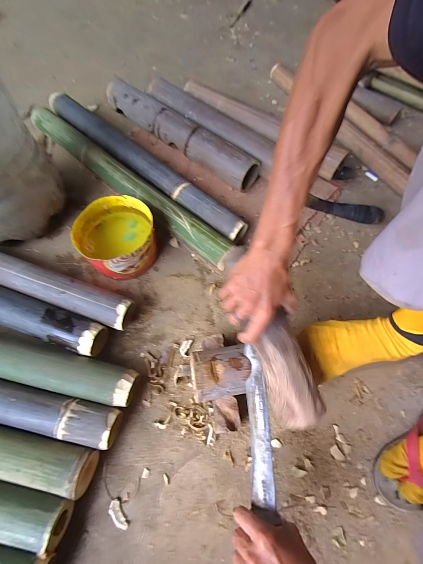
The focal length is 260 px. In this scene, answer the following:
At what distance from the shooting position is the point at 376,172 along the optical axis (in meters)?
0.70

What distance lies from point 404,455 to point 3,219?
0.83 meters

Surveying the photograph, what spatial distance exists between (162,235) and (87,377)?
339mm

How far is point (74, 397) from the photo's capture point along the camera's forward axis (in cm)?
42.5

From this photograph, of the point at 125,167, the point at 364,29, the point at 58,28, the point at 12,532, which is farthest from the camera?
the point at 58,28

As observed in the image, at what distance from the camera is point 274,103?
2.738 ft

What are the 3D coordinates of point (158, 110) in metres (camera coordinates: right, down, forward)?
(-0.142, -0.463, 0.691)

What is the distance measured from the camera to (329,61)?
23.9 centimetres

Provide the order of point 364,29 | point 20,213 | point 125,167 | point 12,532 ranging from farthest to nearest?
point 125,167 > point 20,213 > point 12,532 > point 364,29

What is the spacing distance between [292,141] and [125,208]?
0.40 metres

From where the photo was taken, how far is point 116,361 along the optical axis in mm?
492

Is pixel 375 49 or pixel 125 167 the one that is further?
pixel 125 167

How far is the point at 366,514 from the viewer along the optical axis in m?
0.42

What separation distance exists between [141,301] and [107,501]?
1.111 ft

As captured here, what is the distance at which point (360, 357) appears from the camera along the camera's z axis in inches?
15.10

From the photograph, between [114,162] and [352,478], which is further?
[114,162]

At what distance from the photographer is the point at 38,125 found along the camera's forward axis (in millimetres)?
692

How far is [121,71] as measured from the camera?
0.94 m

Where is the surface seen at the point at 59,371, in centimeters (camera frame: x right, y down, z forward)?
(-24.8, 14.6, 42.0)

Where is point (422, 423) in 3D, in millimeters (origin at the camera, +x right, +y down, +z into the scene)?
(383, 257, 465)

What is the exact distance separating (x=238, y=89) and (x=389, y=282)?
2.968ft

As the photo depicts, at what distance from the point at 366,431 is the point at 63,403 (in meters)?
0.53
